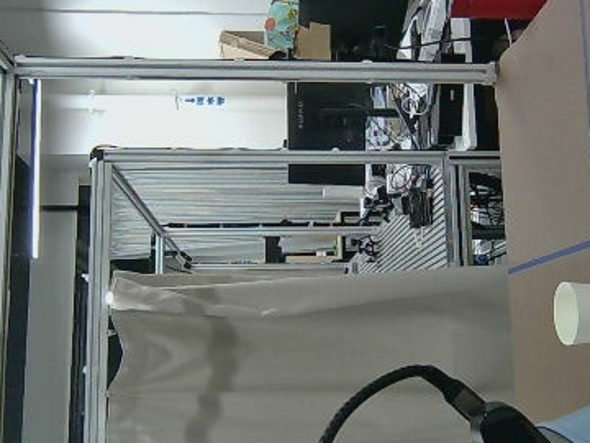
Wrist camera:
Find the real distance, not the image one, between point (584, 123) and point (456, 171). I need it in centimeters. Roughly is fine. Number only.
99
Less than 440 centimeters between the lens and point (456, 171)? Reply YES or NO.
YES
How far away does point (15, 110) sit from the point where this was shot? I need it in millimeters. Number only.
1421
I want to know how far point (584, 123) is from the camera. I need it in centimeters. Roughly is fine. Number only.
105
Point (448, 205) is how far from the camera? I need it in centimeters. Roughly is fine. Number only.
203
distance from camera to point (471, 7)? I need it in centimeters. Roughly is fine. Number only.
132
